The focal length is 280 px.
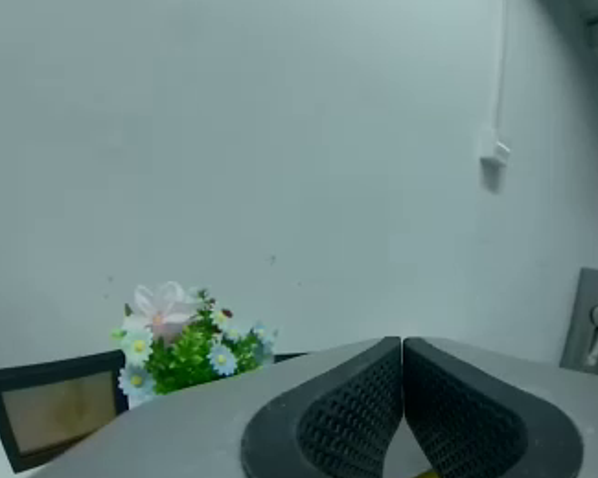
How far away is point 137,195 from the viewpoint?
41.6 centimetres

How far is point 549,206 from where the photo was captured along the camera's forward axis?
0.772 metres

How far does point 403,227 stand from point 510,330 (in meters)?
0.645

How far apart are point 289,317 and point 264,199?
0.212 meters

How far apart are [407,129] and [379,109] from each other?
8.0cm

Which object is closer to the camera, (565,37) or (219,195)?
(219,195)

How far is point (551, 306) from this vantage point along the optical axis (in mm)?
874

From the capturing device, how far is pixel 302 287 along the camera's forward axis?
0.514m

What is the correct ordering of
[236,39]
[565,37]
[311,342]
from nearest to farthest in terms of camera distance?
[236,39]
[311,342]
[565,37]

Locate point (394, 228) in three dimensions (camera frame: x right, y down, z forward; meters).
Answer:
(0.196, -0.019, 0.558)

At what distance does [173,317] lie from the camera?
314 millimetres

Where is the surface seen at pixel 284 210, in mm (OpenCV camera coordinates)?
(-26, -48, 485)

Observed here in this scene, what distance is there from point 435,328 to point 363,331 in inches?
8.55

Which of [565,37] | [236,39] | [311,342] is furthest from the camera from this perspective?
[565,37]

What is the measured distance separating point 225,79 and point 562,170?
4.110 ft

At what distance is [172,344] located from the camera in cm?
29.1

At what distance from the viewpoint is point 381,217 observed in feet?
1.785

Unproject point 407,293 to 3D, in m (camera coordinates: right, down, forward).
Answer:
(0.236, 0.128, 0.591)

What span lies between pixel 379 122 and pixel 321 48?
18.4cm

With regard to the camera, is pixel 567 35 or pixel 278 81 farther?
pixel 567 35

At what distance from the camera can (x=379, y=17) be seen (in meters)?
0.469

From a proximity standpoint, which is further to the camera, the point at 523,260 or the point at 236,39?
the point at 523,260

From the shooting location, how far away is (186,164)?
0.429 m
